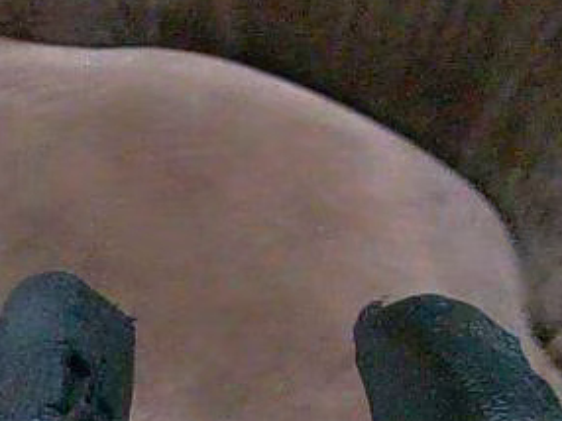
<question>Tell me if the spot at column 77, row 260 is nearer to the camera than 39 cm.</question>
<answer>no</answer>
<question>If I drew a straight line from the spot at column 356, row 150 to the spot at column 77, row 260, how long would it be?</question>
<answer>approx. 32.5 cm</answer>
<question>From the camera, how far is the spot at column 283, row 193?</question>
<answer>approx. 64.2 cm</answer>
<question>I need the actual distance from the spot at column 193, row 168 to the spot at column 283, row 193, not the on-screen one.</question>
<answer>approx. 7.5 cm</answer>
